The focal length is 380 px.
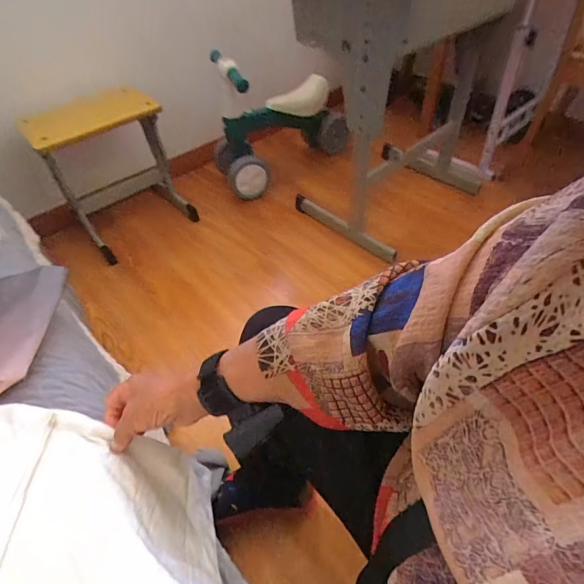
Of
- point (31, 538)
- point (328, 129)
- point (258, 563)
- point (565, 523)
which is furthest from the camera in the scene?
point (328, 129)

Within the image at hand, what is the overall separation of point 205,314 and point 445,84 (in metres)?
1.096

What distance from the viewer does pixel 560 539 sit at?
0.497ft

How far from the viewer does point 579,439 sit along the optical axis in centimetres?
15.8

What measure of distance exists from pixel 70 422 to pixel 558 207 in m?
0.478

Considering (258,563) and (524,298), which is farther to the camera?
(258,563)

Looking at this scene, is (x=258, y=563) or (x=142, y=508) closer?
(x=142, y=508)

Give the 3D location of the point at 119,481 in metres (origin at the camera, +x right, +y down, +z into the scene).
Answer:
(-0.174, 0.191, 0.380)

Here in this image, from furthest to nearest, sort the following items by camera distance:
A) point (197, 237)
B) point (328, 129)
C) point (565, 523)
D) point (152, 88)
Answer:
1. point (328, 129)
2. point (152, 88)
3. point (197, 237)
4. point (565, 523)

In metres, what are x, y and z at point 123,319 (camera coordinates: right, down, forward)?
(-0.478, 0.077, 1.069)

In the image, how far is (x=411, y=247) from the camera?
144.7 cm

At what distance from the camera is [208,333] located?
1048 mm

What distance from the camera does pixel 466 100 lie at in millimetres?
1324

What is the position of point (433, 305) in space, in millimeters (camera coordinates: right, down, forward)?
(87, 8, 232)

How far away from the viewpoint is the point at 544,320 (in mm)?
170

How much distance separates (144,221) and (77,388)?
0.994m

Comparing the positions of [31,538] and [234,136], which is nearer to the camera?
[31,538]

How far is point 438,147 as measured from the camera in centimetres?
140.2

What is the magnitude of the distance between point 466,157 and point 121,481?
1.712 meters

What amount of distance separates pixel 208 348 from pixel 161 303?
232mm

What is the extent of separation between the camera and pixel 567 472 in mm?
159

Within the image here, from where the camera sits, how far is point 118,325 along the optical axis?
1.053 metres

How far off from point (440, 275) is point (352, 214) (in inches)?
41.39
